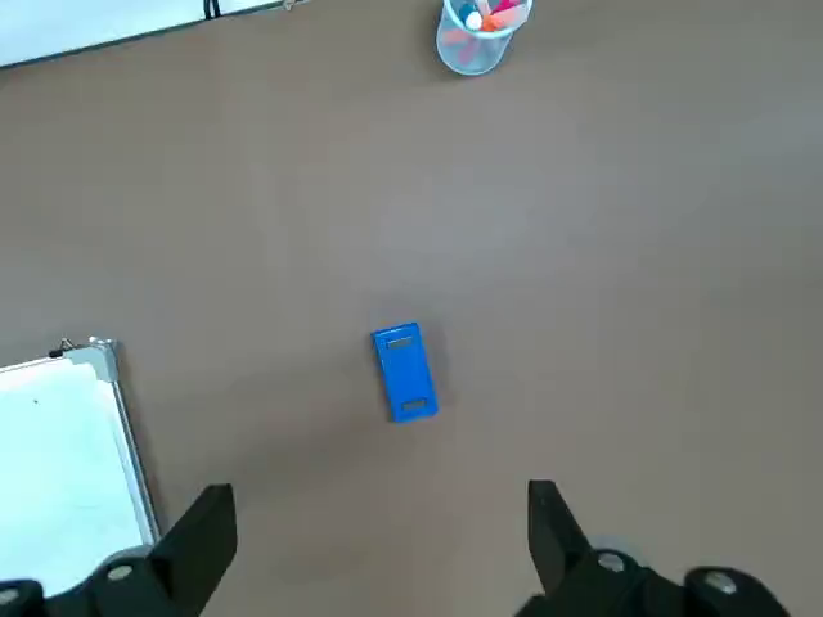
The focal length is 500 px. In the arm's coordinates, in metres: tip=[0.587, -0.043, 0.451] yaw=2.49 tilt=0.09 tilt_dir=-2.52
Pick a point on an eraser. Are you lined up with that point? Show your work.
Eraser: at (405, 370)
Going straight down, the gripper lands at: (397, 347)
Error right in the image ≈ 0.009 m
Error up in the image ≈ -0.026 m
Image right, in the arm's axes = (cos(yaw), sin(yaw)) = (cos(2.49), sin(2.49)) = (-0.795, 0.606)
Image up, in the arm's axes = (-sin(yaw), cos(yaw)) = (-0.606, -0.795)
Move = error right * image right + error up * image up = 0.009 * (-0.795, 0.606) + (-0.026) * (-0.606, -0.795) = (0.009, 0.026) m
Goal = tip + move = (0.587, -0.043) + (0.009, 0.026) = (0.596, -0.017) m
Distance to move = sqrt(0.009^2 + 0.026^2) = 0.028 m
Lined up (within 0.02 m)? 0.028 >= 0.02, so no
